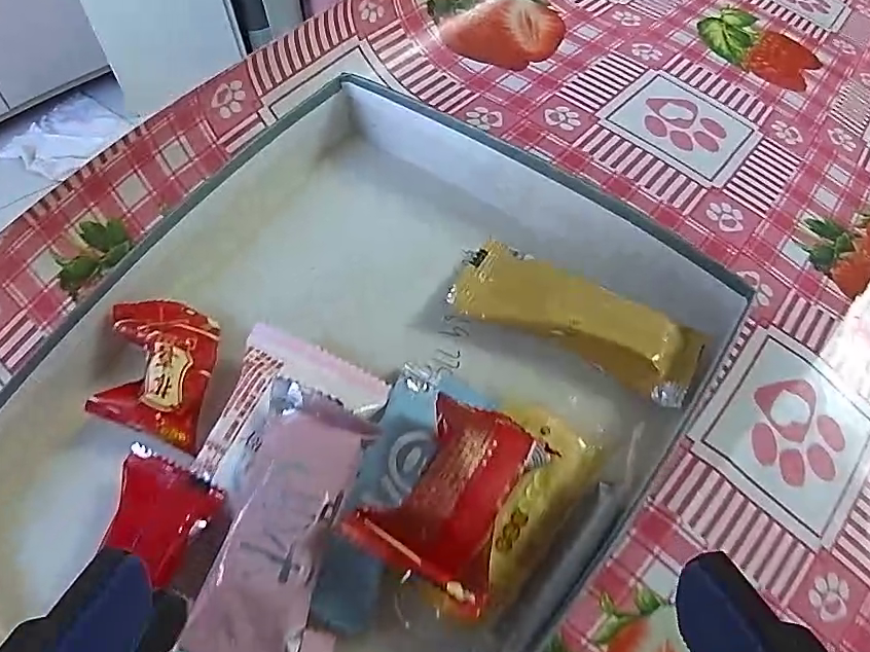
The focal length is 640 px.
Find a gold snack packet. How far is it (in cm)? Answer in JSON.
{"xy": [617, 333], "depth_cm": 22.0}
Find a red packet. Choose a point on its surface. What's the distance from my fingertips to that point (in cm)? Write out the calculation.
Where the fingertips would meet: pixel (415, 544), depth ≈ 12.9 cm
Red packet: pixel (440, 529), depth ≈ 17.2 cm
Ahead = object depth − fingertip depth = 17.2 − 12.9 = 4.3 cm
Right of the fingertips ≈ 0.7 cm
Down from the fingertips ≈ 0.8 cm
Distance = √(ahead² + right² + down²) = √(4.3² + 0.7² + 0.8²) = 4.4 cm
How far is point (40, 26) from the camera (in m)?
1.01
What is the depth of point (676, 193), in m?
0.27
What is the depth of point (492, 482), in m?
0.17
